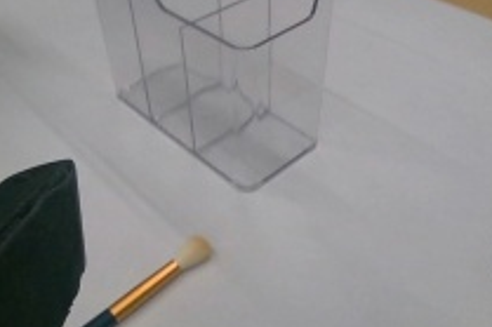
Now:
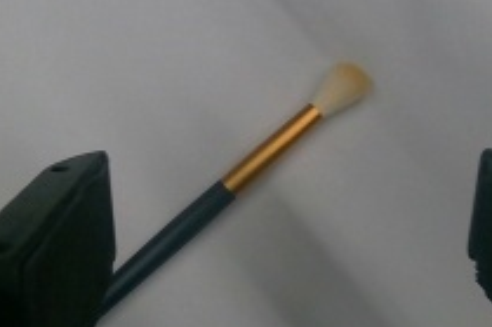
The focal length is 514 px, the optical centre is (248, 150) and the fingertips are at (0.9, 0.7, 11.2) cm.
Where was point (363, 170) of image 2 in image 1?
[211, 300]
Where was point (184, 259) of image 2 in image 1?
out of view
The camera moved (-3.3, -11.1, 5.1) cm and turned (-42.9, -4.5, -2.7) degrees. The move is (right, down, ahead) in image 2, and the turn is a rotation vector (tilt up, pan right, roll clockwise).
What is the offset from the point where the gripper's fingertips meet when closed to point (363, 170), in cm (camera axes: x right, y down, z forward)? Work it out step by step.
Same point in image 1: (211, 300)
Lens distortion: small
Corrected for the turn = (211, 300) rotated by (42.9, 4.5, 2.7) degrees = (255, -109)
Parallax in y = -109 - 170 = -279 px
Pixels from centre = -109 - 150 = -259 px
Depth = (focal length · move down - pixels from centre · move ahead) / parallax = (514 · (-11.1) - (-259) · 5.1) / (-279) = (-5705.4 - (-1320.9)) / (-279) = -4384.5 / (-279) = 15.7 cm
Right of the camera = (x - centre x) · depth / focal length = (363 - 248) · 15.7 / 514 = 3.5 cm
Down from the camera = (y - centre y) · depth / focal length = (170 - 150) · 15.7 / 514 = 0.6 cm
From the fingertips = (right, down, depth) - fingertips = (3.5, 0.6, 15.7) - (0.9, 0.7, 11.2) = (2.6, -0.1, 4.5) cm
Between the fingers? no
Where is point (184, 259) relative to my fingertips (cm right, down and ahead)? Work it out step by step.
Same point in image 1: out of view, so can't triangulate
Estimated depth ≈ 15.9 cm
Right of the camera = (x - centre x) · depth / focal length = (184 - 248) · 15.9 / 514 = -2.0 cm
Down from the camera = (y - centre y) · depth / focal length = (259 - 150) · 15.9 / 514 = 3.4 cm
From the fingertips = (right, down, depth) - fingertips = (-2.0, 3.4, 15.9) - (0.9, 0.7, 11.2) = (-2.9, 2.7, 4.7) cm
Between the fingers? no
